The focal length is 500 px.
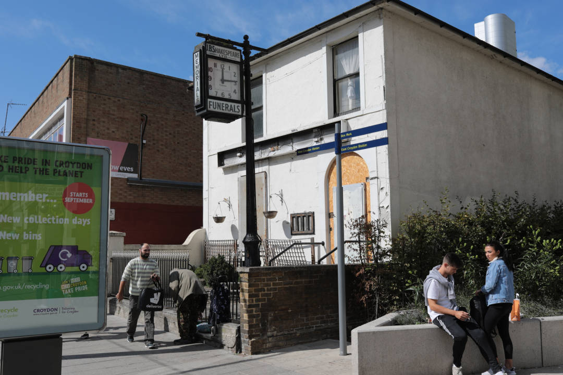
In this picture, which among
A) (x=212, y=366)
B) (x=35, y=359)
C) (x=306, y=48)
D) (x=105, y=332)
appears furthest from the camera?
(x=306, y=48)

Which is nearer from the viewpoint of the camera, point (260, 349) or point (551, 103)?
point (260, 349)

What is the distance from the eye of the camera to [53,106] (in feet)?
75.6

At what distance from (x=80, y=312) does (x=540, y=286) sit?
6.87 m

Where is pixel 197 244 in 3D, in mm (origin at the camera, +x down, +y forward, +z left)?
(1835, 16234, 2732)

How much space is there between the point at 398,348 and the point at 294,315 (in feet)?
8.08

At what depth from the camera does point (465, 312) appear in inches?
243

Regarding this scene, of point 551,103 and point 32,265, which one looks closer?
point 32,265

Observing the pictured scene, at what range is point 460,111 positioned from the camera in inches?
524

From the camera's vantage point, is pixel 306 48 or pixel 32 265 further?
pixel 306 48

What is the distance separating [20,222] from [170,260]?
26.7ft

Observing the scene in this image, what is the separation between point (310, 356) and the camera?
25.2ft

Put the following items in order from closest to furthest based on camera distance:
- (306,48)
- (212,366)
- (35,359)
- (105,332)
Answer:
(35,359), (212,366), (105,332), (306,48)

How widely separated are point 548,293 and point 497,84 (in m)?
8.55

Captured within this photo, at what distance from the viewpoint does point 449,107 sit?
13.1 meters

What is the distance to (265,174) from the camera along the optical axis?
14.6 meters

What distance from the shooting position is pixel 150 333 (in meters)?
8.70

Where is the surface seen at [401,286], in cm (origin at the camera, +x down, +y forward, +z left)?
(180, 912, -219)

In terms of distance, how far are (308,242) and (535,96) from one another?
927 centimetres

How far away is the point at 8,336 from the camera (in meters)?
3.80

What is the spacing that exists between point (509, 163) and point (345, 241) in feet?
20.8

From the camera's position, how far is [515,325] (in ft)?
22.0

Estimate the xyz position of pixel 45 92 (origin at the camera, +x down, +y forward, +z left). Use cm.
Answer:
(-473, 2488, 1173)
